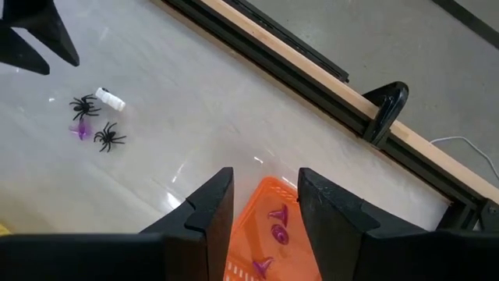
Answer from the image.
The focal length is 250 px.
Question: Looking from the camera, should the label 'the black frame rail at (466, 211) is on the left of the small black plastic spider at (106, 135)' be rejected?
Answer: yes

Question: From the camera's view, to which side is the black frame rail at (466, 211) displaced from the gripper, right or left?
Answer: right

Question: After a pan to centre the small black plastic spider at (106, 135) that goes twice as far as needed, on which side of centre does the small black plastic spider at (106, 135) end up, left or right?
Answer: right

